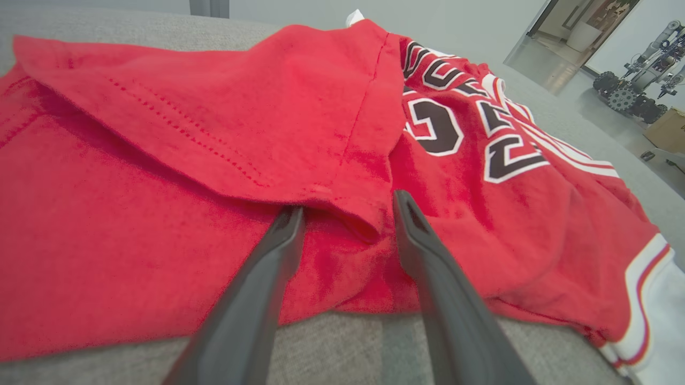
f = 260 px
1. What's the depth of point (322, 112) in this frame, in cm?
I'd say 12.7 centimetres.
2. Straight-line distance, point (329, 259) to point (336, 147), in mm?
They're about 51 millimetres apart.
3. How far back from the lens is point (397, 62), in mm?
I'd say 188 millimetres.
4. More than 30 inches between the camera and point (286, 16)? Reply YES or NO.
NO
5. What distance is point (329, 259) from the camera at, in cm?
Maybe 9.2 centimetres.
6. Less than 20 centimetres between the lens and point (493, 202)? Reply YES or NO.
YES
